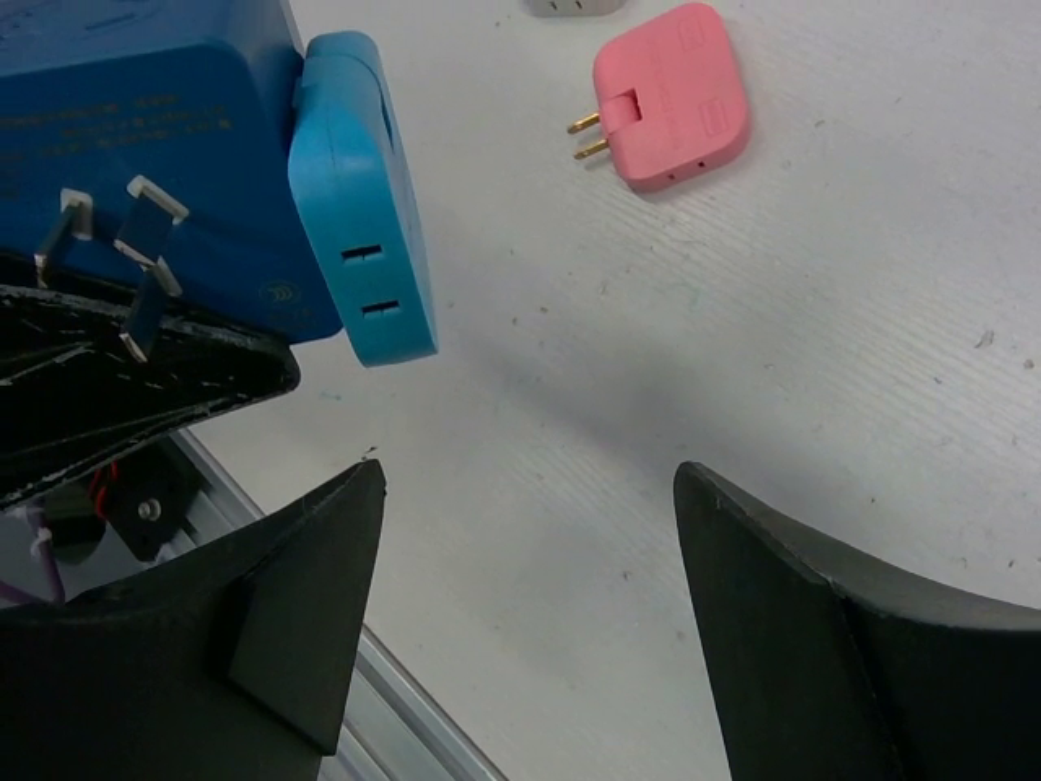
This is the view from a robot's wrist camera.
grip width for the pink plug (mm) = 73
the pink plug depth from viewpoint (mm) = 256
